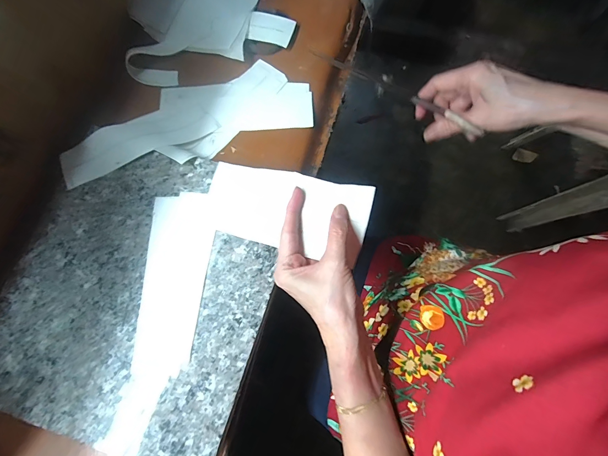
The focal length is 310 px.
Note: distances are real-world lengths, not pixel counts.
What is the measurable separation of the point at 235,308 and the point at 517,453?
238 millimetres

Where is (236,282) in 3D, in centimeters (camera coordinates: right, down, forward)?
(-7.0, 5.7, 31.7)

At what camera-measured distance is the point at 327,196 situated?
304mm

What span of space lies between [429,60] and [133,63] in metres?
1.10

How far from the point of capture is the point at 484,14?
1406 mm

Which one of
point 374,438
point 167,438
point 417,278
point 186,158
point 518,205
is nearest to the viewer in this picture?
point 374,438

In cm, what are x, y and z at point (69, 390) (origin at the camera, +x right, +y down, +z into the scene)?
(-22.4, 15.5, 29.4)

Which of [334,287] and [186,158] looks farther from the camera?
[186,158]

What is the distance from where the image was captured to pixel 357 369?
25.6 cm

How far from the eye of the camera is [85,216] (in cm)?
33.4

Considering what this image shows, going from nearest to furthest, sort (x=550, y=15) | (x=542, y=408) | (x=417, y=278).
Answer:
(x=542, y=408), (x=417, y=278), (x=550, y=15)

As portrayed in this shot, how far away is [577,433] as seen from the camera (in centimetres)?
14.8

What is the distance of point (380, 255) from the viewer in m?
0.46

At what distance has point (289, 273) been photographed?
278 millimetres

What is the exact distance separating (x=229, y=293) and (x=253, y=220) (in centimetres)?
7.9

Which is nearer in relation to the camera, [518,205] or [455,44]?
[518,205]

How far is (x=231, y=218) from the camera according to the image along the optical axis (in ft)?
1.09

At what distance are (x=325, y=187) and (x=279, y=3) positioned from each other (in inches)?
11.65

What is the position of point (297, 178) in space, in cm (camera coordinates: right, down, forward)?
(-0.7, -5.0, 31.2)

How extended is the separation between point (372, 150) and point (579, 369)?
95.5 cm

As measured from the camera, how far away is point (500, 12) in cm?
141.6

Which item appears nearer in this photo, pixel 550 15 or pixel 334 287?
pixel 334 287

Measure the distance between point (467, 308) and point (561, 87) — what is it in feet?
0.73
